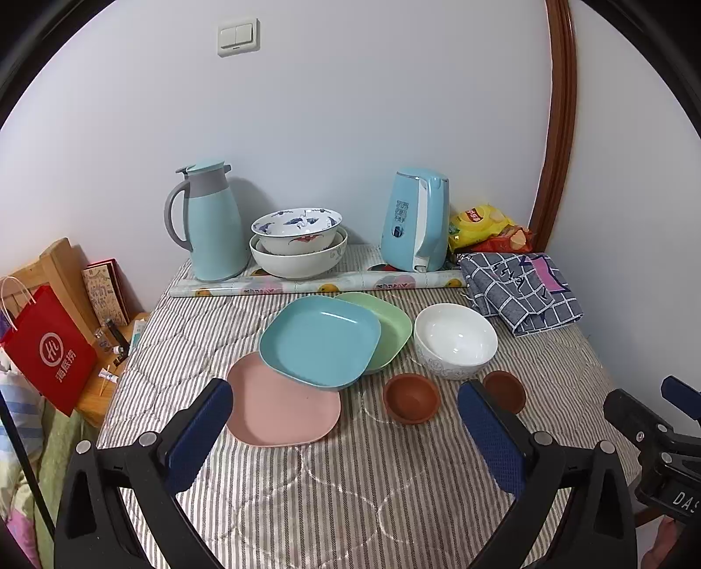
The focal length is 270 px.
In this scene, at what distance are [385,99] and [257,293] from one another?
19.21 inches

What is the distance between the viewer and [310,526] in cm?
20.7

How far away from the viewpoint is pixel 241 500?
220 mm

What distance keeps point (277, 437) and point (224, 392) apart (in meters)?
0.226

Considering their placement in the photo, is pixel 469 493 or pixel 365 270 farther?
pixel 365 270

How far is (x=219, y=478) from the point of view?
23.7cm

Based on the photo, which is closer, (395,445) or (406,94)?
(395,445)

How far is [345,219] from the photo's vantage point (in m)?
0.615

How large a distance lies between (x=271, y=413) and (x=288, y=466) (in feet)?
0.246

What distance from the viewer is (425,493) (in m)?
0.234

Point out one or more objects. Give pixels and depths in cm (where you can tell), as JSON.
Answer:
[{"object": "green plate", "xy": [385, 324]}, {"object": "light blue jug", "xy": [210, 223], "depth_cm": 45.0}, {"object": "pink plate", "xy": [285, 406], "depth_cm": 31.7}, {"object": "blue plate", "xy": [320, 339], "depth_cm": 36.3}, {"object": "red paper bag", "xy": [48, 349]}, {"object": "small brown bowl", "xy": [411, 398], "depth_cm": 32.8}]

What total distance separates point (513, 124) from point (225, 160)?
2.335ft

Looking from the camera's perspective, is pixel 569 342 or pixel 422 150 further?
pixel 422 150

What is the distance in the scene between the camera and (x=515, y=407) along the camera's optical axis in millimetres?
287

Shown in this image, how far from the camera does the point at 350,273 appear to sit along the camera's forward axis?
0.520 metres

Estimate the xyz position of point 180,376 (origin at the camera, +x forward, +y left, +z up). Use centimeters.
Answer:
(34.2, 25.0, -10.8)

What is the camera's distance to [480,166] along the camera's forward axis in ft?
1.804

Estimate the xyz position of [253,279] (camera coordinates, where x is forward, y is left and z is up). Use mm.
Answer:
(505, 181, 50)
